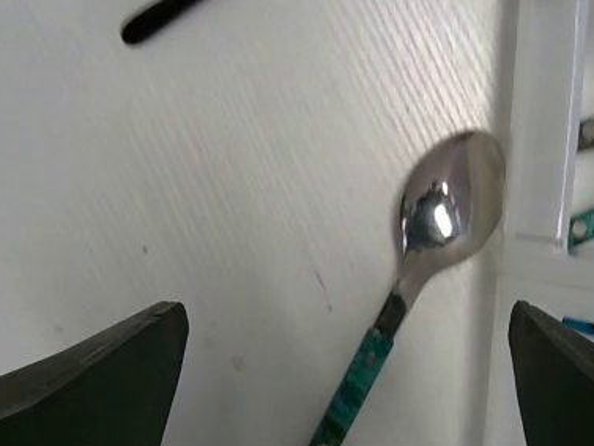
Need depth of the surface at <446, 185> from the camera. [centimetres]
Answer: approx. 26.3cm
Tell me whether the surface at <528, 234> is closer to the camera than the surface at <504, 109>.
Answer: yep
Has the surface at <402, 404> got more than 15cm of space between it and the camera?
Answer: yep
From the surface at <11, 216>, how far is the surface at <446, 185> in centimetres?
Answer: approx. 19.3cm
